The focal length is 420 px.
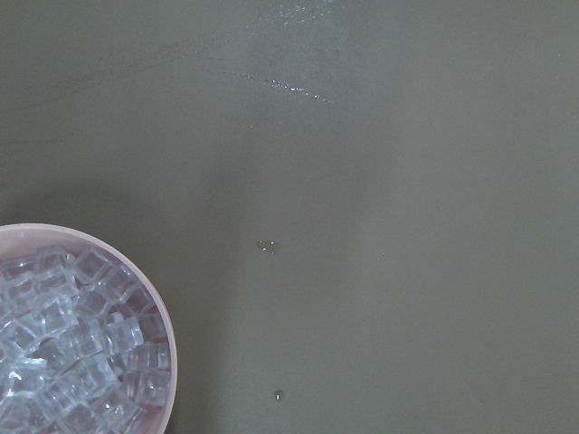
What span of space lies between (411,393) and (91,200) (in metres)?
0.34

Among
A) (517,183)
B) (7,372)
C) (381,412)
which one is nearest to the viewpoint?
(7,372)

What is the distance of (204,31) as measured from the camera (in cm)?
40.7

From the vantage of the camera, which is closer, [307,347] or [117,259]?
[117,259]

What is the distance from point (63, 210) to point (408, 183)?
1.059ft

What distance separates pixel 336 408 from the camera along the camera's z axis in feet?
1.25

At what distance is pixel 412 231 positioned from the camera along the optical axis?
40.2 centimetres

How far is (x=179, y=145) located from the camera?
39.3cm

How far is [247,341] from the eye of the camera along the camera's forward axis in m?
0.38

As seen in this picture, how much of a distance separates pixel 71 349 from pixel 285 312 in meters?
0.17

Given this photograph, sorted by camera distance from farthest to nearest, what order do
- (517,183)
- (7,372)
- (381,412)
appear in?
(517,183) > (381,412) > (7,372)

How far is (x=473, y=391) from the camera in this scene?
390 mm

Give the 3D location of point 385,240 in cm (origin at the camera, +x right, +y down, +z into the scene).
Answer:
(9.1, 2.4, 39.9)

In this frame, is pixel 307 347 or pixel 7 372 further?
pixel 307 347

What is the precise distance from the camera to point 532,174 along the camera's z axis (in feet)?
1.37

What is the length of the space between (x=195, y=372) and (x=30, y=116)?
28.0 centimetres

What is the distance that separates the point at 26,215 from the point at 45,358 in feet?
0.46

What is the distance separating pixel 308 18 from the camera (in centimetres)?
41.6

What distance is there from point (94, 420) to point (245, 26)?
367 millimetres

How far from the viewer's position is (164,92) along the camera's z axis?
397 millimetres

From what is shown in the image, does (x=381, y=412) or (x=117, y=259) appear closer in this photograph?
(x=117, y=259)

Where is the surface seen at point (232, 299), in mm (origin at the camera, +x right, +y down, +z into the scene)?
(-53, 77, 383)

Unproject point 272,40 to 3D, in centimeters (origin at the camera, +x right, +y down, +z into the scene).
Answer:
(-1.8, -17.3, 41.1)
